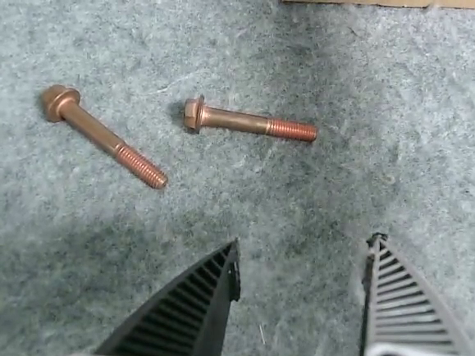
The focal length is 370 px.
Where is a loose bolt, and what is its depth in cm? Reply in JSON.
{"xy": [246, 124], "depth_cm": 20.6}
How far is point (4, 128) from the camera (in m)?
0.197
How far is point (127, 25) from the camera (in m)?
0.225
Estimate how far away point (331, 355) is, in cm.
18.2
